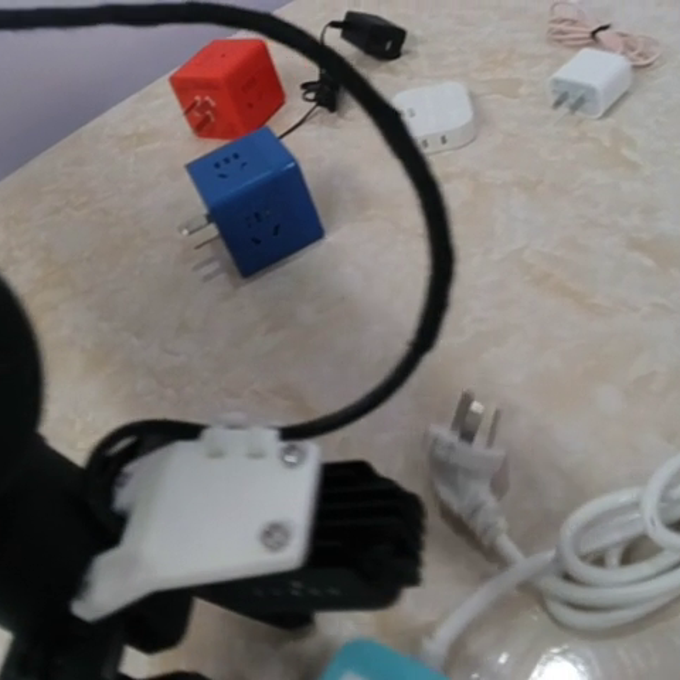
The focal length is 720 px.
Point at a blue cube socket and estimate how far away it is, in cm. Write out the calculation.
Pixel: (250, 183)
Edge pixels: (231, 144), (287, 256)
Apparent span = sqrt((287 - 231)^2 + (256 - 144)^2) = 125 px
True span: about 7.7 cm
Depth = focal length * true span / apparent span = 720 * 7.7 / 125 = 44.4 cm
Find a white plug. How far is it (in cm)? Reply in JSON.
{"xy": [595, 78], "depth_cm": 44.6}
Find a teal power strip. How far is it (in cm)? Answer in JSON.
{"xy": [363, 659], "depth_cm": 23.7}
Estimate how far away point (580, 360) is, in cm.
33.7
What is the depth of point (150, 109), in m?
0.642
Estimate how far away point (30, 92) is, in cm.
65.4
